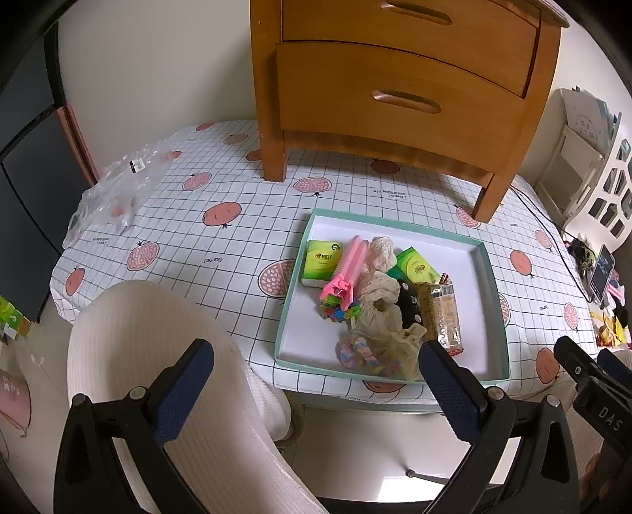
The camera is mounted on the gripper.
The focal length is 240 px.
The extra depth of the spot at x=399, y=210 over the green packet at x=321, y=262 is 11 cm.
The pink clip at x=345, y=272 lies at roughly 27 cm from the camera.
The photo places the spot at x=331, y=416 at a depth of 62 cm.
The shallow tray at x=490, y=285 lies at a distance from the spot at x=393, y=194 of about 26 cm.
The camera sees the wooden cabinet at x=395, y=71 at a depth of 24 cm.
